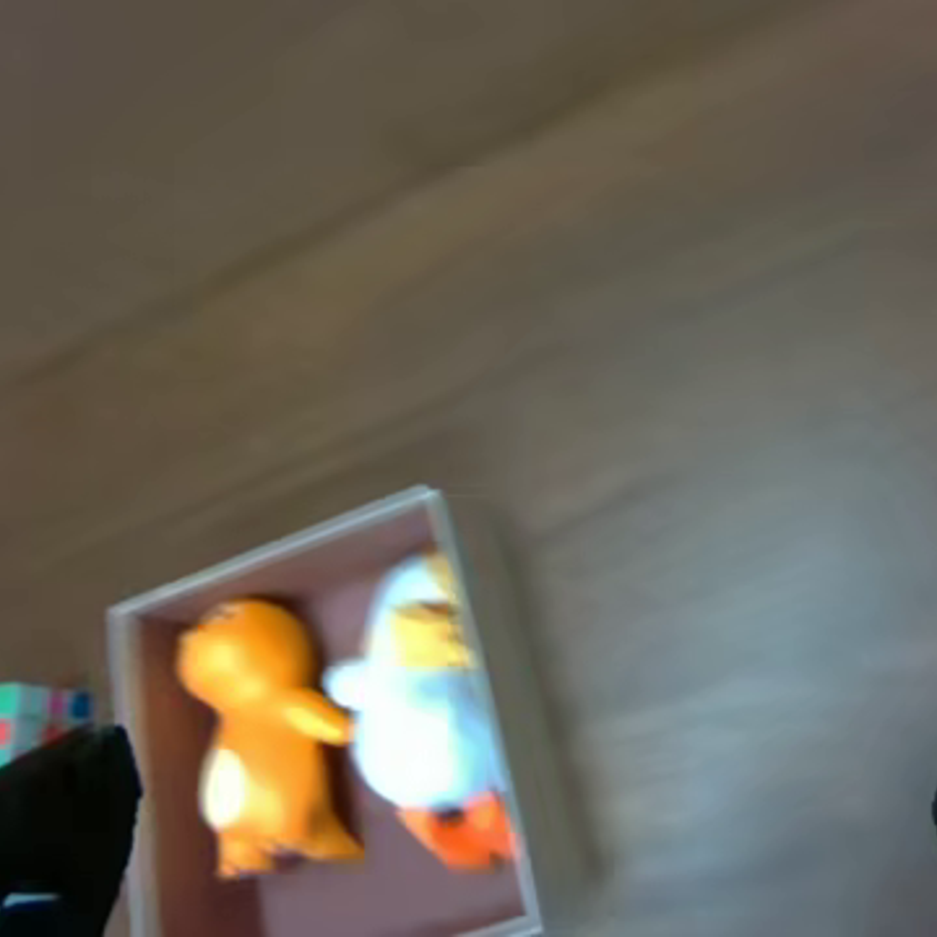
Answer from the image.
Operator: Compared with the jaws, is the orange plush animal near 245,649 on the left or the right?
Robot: left
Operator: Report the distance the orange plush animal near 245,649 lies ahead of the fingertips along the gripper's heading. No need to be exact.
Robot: 29 cm
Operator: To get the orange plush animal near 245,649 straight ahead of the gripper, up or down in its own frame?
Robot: down
